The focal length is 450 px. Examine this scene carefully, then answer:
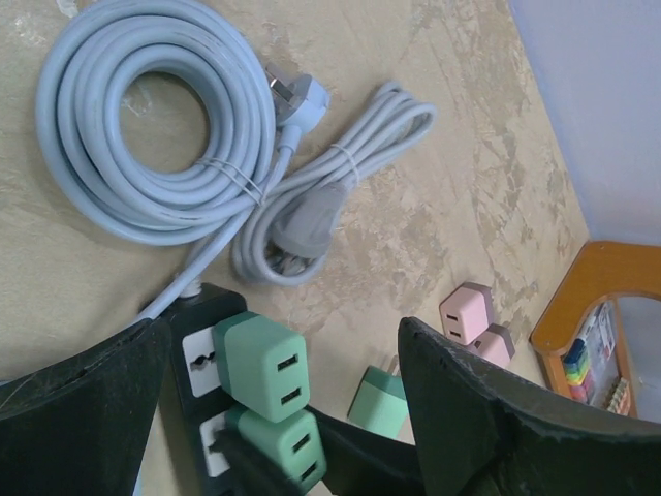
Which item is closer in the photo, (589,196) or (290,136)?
(290,136)

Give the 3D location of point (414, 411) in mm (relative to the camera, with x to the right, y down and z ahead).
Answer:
(24, 47, 128)

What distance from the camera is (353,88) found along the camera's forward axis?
1.026 feet

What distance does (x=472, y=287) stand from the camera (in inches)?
16.43

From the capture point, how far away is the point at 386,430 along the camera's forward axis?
0.347 metres

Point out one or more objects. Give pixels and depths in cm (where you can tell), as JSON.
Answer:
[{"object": "coiled cables", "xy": [67, 115]}, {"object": "small adapters", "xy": [465, 311], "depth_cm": 39.9}]

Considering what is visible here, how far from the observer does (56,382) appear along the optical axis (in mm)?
85

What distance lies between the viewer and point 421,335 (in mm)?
124

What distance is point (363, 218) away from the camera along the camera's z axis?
33.5 centimetres

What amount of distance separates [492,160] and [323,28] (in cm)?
22.8

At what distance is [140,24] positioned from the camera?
0.595ft

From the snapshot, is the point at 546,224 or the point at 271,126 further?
the point at 546,224

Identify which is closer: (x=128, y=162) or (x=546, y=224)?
(x=128, y=162)

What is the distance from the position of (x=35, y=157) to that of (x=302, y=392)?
16.5 centimetres

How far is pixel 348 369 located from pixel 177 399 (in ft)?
0.510

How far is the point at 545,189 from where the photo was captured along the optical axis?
522 millimetres

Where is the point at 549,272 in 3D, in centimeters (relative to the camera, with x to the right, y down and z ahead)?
(26.7, 3.0, 55.6)

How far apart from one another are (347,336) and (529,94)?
32.5 centimetres
